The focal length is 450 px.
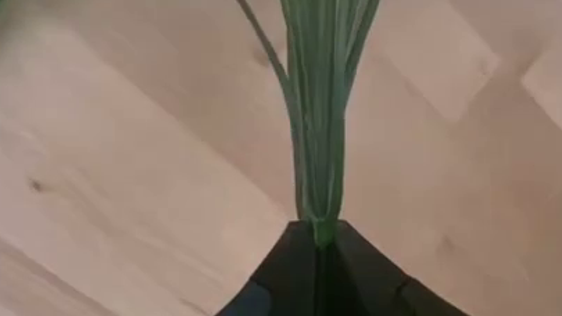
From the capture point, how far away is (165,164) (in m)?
0.216

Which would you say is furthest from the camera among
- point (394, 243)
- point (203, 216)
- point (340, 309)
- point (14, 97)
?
point (394, 243)

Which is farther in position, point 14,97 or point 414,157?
point 414,157

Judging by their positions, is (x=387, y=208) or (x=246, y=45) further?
(x=387, y=208)

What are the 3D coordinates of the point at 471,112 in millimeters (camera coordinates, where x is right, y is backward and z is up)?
(106, -256, 25)

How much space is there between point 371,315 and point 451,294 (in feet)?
0.765

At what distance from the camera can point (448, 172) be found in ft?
0.846

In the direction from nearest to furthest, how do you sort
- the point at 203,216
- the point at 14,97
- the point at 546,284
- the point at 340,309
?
the point at 340,309
the point at 14,97
the point at 203,216
the point at 546,284

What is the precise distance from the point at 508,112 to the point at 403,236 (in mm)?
93

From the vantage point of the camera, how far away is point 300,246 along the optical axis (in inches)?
3.48

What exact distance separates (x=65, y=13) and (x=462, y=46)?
0.199m

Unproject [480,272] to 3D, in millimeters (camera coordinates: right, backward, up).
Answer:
(120, -273, -69)

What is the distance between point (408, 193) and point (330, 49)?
0.172 metres

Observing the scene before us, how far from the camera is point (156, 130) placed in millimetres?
213

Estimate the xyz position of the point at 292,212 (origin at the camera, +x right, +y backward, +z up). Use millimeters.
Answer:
(6, -237, -29)

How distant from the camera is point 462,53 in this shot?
0.250 meters

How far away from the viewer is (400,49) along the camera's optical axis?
240 millimetres

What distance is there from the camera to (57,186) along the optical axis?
20.4 centimetres

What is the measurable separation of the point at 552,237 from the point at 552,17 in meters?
0.132

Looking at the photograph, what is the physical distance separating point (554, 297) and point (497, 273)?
0.161 feet

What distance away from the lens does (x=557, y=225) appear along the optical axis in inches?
11.14

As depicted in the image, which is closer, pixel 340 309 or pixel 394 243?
pixel 340 309

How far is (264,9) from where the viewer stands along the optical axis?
218mm
